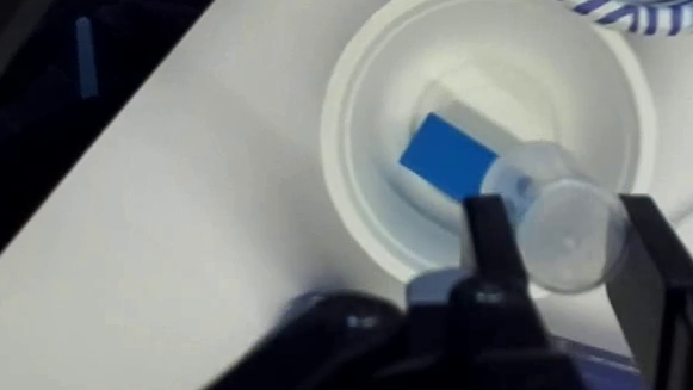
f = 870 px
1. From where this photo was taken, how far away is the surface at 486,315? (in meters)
Around 0.122 meters
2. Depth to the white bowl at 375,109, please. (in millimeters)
Around 457 millimeters
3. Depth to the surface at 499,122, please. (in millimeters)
Around 459 millimeters
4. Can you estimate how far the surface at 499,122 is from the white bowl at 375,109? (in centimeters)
Around 6.6 centimeters
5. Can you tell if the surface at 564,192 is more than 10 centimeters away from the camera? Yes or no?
Yes
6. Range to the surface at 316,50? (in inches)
Around 18.7 inches
